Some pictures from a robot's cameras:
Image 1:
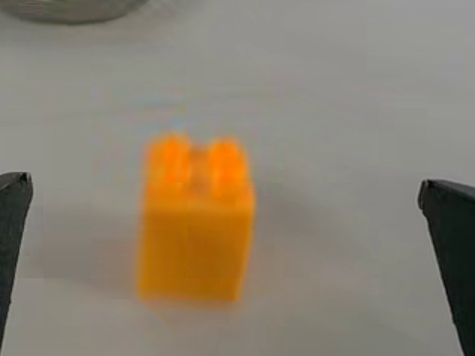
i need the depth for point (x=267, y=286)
About 8 in

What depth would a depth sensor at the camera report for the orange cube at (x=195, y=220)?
About 7 in

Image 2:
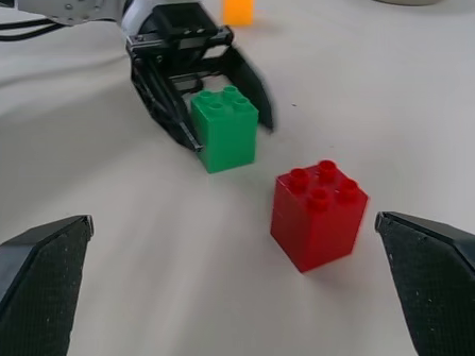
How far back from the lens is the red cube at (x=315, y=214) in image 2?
About 7 in

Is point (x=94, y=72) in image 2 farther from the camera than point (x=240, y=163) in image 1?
Yep

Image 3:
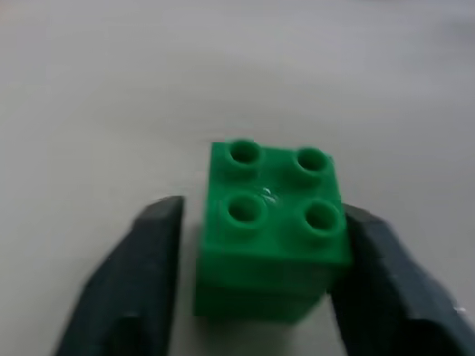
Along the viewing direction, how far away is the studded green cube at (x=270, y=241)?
About 3 in

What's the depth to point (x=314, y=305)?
About 3 in

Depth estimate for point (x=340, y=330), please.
About 3 in

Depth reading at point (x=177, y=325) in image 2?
About 7 in

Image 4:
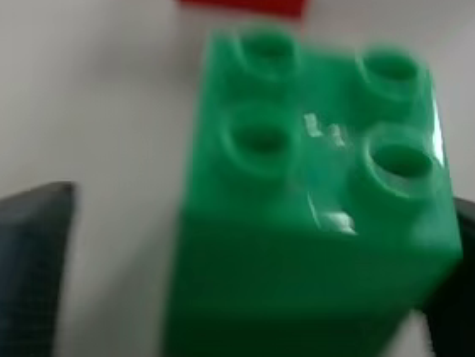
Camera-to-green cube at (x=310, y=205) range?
About 3 in

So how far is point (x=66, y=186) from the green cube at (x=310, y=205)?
About 2 in

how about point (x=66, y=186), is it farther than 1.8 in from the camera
Yep

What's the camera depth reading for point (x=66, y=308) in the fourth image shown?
About 4 in

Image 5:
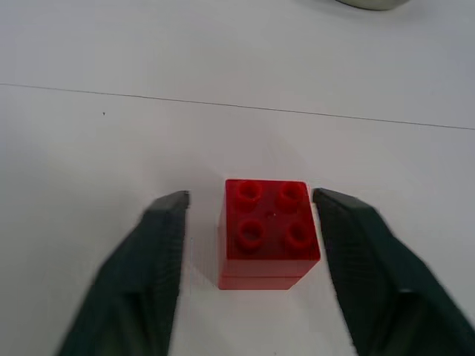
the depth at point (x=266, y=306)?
About 5 in

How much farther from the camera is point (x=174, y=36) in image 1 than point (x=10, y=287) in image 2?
12 in

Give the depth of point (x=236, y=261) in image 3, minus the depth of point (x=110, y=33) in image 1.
-11 in

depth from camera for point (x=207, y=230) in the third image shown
About 3 in

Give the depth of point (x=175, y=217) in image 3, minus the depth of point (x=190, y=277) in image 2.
-5 in

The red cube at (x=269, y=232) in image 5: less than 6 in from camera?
Yep

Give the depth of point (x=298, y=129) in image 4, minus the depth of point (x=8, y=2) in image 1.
-11 in

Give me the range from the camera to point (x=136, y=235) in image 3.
About 3 in

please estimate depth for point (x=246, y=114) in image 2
About 10 in

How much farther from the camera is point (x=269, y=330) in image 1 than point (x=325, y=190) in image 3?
4 in

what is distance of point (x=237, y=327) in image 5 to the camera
About 4 in

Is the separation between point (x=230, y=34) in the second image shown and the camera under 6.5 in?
Nope

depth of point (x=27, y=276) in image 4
About 3 in

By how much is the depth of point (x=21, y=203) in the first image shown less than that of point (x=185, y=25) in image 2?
7 in

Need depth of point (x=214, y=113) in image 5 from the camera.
About 7 in

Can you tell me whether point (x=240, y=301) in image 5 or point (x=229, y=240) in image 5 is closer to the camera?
Point (x=229, y=240) in image 5

